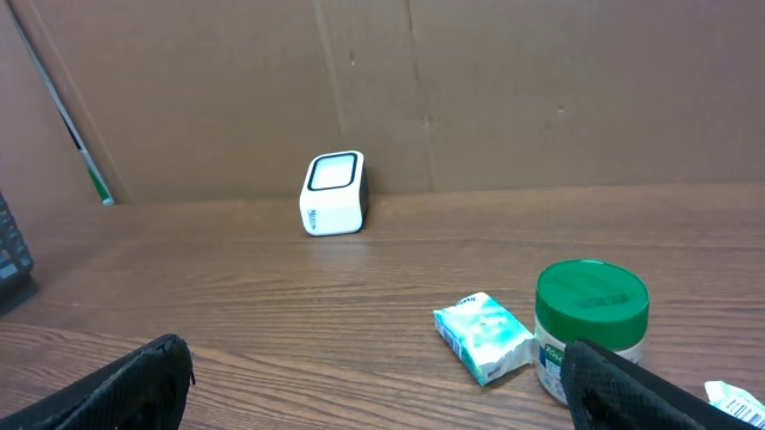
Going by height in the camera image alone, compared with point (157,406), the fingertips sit higher.
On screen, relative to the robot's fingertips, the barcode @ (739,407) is lower.
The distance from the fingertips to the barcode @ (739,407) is 23.9 centimeters.
